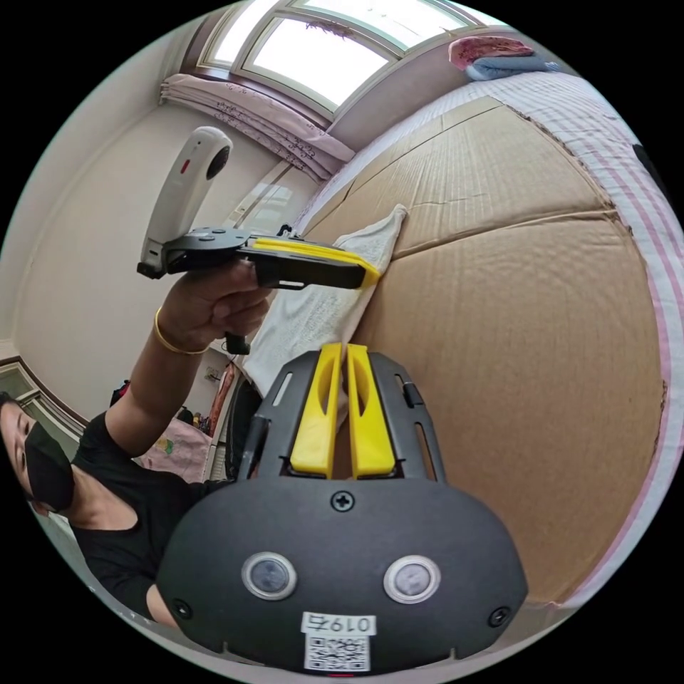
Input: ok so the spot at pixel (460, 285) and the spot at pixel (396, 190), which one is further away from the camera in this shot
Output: the spot at pixel (396, 190)
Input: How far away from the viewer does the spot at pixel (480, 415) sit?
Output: about 26.6 cm
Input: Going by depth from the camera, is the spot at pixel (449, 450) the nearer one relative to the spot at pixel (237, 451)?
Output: yes
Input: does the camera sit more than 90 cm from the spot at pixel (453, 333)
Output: no
